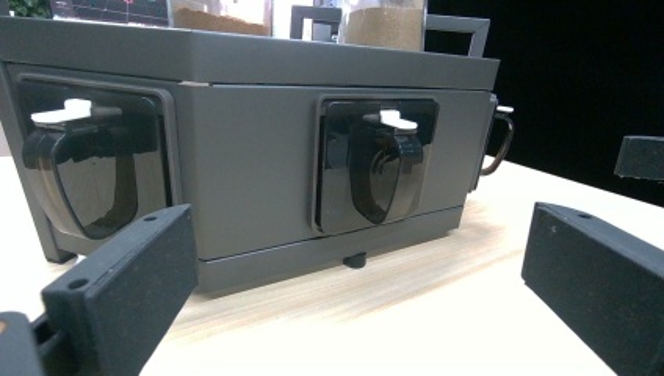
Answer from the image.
How far away from the viewer does the spot at pixel 523,57 sit?
A: 995 millimeters
B: 1526 millimeters
C: 2339 millimeters
A
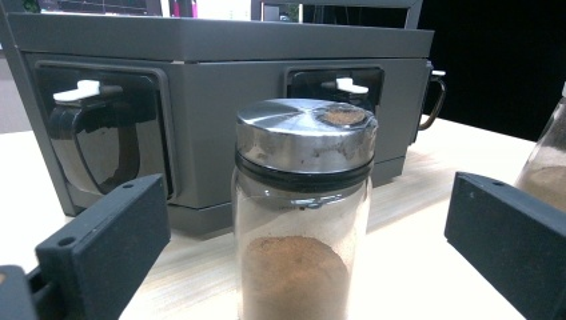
How far away from the viewer does the spot at pixel 493,83 sit?
A: 866 millimeters
B: 416 millimeters
A
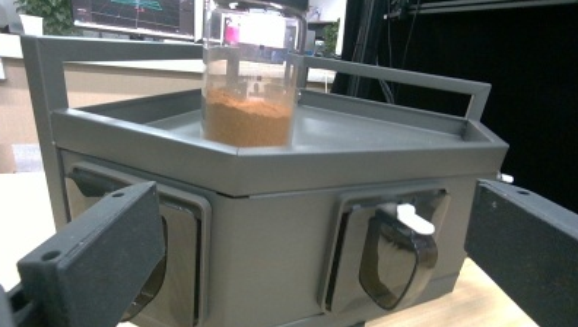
How far away from the viewer does the spot at pixel 526,69 sit?
A: 432 millimeters
B: 936 millimeters
B
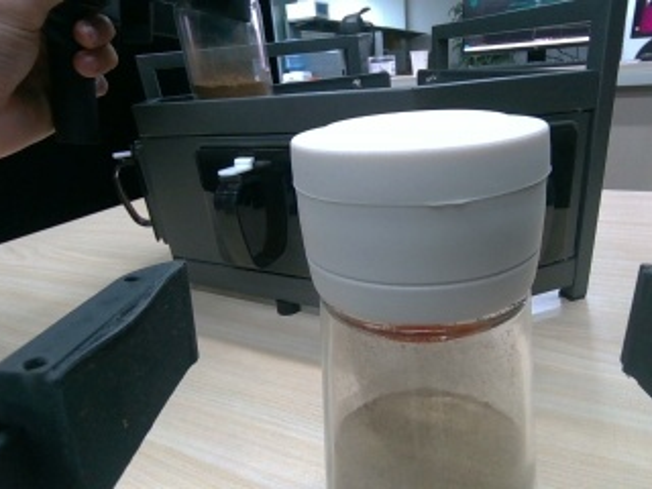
How far away from the viewer does the spot at pixel 60,164 sit?
A: 4502 millimeters
B: 782 millimeters
C: 2512 millimeters
D: 1402 millimeters
D
